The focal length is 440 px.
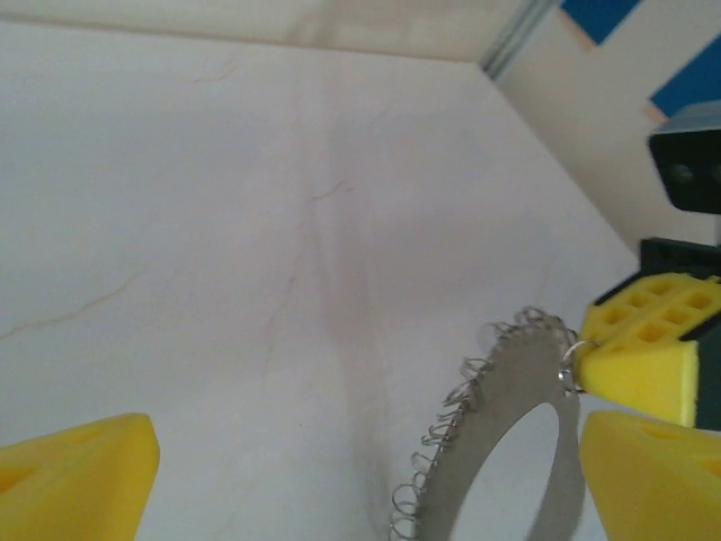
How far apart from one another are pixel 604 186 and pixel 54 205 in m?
0.72

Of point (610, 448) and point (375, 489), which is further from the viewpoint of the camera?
point (375, 489)

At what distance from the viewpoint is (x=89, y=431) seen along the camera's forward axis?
0.272ft

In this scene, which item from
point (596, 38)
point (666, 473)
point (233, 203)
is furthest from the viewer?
point (596, 38)

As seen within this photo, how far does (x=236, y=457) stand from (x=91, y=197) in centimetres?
21.3

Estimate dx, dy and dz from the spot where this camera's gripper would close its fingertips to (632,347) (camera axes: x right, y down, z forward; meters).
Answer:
(0.101, -0.005, 0.072)

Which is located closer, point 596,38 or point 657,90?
point 657,90

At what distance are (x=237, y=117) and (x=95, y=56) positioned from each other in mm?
132

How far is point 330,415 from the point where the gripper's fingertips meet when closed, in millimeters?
228

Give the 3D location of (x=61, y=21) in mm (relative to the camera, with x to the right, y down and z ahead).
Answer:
(-280, -231, 410)

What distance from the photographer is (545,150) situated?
68.6 centimetres

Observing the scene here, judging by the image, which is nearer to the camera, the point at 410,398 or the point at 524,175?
the point at 410,398

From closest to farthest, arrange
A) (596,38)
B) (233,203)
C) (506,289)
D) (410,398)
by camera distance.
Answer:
(410,398), (233,203), (506,289), (596,38)

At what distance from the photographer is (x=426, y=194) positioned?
49.4 cm

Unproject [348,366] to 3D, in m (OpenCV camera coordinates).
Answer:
(-0.010, 0.074, 0.337)

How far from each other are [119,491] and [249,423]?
0.21 metres

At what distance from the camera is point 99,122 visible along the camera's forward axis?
1.188 ft

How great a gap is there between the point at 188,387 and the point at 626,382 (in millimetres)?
242

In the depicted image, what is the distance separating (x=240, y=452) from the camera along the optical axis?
273mm

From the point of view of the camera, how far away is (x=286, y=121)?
462 millimetres

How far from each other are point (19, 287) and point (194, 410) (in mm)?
131

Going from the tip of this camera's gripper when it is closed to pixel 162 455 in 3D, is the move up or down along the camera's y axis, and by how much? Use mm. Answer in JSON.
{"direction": "down", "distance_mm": 73}

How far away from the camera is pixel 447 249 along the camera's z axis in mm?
460

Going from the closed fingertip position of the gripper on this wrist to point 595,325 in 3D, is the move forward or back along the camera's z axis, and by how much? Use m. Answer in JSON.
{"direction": "forward", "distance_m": 0.094}

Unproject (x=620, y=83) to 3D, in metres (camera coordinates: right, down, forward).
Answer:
(0.384, -0.276, 0.651)

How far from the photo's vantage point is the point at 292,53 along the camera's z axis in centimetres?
53.2

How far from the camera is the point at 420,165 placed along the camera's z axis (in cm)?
52.1
